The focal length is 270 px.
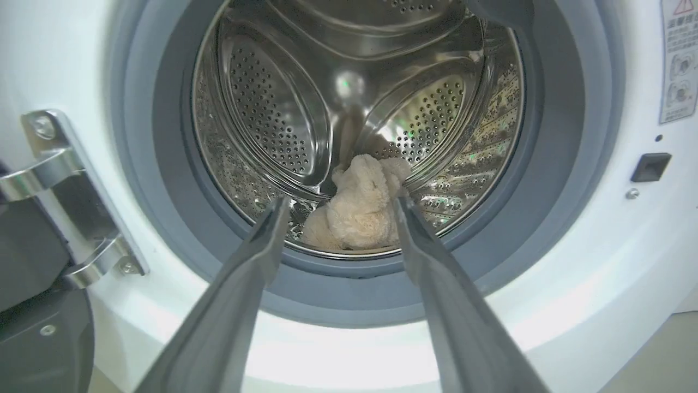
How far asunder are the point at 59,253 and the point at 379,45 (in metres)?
0.504

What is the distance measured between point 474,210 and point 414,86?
32.7 centimetres

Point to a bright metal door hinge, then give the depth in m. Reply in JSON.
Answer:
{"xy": [60, 180], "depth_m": 0.166}

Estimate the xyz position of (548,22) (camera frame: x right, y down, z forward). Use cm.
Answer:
(11.8, -9.8, 14.7)

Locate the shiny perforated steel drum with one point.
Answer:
(273, 109)

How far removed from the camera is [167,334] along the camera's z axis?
25.2 centimetres

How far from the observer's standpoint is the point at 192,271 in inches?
9.02

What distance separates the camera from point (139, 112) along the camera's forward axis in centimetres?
16.0

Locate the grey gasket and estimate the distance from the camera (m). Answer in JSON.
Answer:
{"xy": [557, 164], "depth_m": 0.192}

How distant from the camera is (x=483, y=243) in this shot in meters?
0.254

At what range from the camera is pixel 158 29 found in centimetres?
13.7

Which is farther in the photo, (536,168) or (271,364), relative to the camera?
(271,364)

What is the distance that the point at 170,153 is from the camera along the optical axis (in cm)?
19.4

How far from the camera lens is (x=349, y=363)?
0.300 meters

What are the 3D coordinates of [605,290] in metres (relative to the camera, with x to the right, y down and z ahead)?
(0.233, 0.089, 0.225)

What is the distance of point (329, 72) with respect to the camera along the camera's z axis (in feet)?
1.627

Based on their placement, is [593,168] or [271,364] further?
[271,364]

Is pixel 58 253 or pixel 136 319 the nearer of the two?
pixel 58 253

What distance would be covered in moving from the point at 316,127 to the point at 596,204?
1.451ft

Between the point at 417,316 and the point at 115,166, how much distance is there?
0.282 meters
